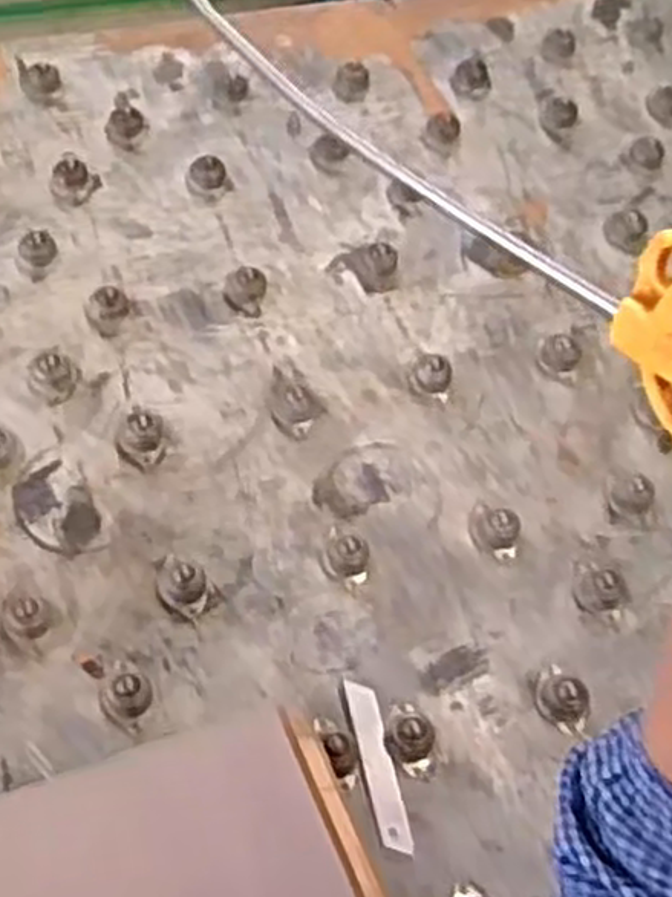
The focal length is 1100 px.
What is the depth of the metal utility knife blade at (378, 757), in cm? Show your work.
Endpoints: (355, 681), (401, 855)
Physical span ≈ 10.3 cm
Span in pixels = √((401 − 355)² + (855 − 681)²) = 180 px
Depth = focal length × physical span / span in pixels = 1100 × 10.3 / 180 = 62.9 cm
